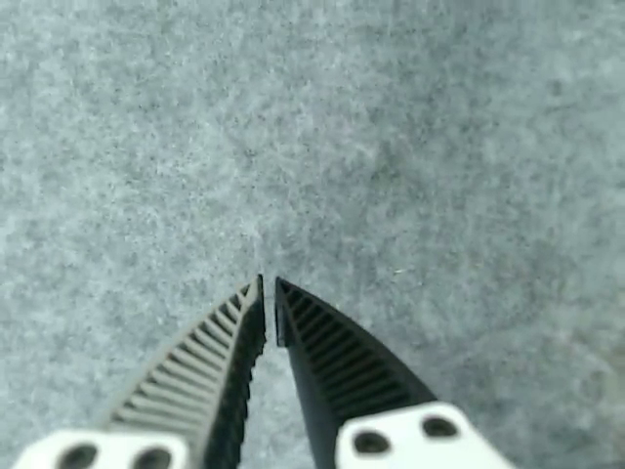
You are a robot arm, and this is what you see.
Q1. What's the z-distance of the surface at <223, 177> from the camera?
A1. 14.3 cm

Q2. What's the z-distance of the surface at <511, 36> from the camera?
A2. 14.0 cm

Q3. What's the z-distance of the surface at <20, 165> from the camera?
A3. 14.3 cm

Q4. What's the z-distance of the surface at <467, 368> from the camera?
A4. 14.4 cm

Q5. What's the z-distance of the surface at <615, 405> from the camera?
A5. 14.4 cm

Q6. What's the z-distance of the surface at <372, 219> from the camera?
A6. 14.3 cm

